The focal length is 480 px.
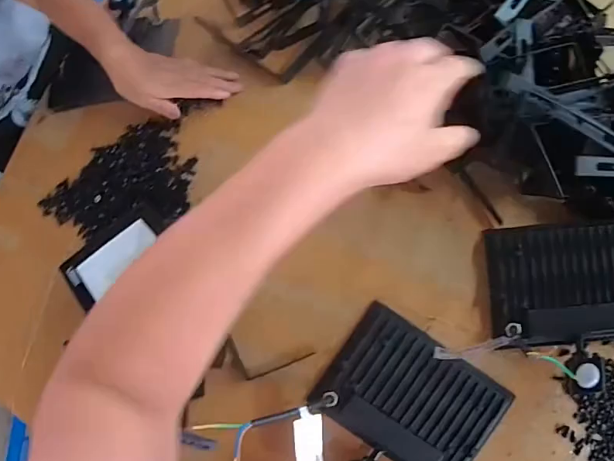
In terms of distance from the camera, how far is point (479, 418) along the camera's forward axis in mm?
436

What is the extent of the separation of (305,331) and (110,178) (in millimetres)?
308

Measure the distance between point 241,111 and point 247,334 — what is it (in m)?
0.27

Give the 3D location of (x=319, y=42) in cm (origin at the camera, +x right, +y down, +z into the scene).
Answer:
(1.3, -23.0, 55.0)

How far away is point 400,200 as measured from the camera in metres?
0.52

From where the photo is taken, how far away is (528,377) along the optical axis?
455mm

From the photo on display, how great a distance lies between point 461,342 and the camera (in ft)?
1.56

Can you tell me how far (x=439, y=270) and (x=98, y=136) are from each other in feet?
1.54

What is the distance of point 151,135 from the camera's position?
58.1 centimetres

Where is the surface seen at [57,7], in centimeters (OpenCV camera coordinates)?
(-33.2, -31.1, 52.9)

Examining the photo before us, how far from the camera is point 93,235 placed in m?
0.57

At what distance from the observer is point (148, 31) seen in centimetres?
59.9

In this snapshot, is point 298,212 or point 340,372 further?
point 340,372

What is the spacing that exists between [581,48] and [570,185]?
0.554 feet

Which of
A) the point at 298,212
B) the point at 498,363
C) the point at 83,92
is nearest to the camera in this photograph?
the point at 298,212

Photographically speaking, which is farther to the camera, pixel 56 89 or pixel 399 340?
pixel 56 89

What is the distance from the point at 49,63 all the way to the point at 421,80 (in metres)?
0.74

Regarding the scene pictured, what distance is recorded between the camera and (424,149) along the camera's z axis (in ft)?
0.98

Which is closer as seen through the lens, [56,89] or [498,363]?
[498,363]

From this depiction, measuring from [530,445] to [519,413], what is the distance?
0.04m

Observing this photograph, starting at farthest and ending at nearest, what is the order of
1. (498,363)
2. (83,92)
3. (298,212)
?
(83,92) > (498,363) > (298,212)

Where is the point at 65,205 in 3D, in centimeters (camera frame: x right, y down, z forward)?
(-31.9, -4.4, 57.8)

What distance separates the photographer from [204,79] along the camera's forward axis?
569mm
